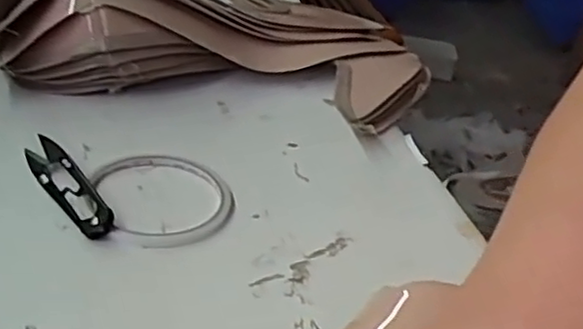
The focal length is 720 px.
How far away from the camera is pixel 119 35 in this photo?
48.3cm

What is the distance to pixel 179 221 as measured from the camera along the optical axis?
1.323 feet

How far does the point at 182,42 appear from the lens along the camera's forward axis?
0.511 m

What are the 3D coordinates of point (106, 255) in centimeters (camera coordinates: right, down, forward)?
(-9.6, 4.7, 37.1)

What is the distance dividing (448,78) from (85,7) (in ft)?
6.846

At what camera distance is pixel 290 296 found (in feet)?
1.189

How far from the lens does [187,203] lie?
419 millimetres

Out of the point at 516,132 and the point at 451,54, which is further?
the point at 451,54

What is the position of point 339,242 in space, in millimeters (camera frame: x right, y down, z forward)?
(27, 43, 402)

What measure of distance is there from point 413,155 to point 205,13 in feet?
0.629

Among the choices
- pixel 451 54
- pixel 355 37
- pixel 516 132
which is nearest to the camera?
pixel 355 37

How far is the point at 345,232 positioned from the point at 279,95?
166 mm

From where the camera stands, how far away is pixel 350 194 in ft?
1.479

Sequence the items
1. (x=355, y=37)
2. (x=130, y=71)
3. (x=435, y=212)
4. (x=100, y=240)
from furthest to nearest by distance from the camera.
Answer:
(x=355, y=37)
(x=130, y=71)
(x=435, y=212)
(x=100, y=240)

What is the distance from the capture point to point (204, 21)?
21.32 inches

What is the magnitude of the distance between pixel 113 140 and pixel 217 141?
0.067 meters

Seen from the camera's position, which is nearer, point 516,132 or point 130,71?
point 130,71

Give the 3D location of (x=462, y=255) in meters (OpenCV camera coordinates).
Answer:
(0.096, 0.051, 0.406)

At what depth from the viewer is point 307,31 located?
595 mm

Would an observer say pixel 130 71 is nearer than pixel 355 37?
Yes

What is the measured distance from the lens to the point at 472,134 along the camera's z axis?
6.353 ft

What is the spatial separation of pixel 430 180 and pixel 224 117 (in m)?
0.150

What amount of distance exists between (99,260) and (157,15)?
0.681 feet
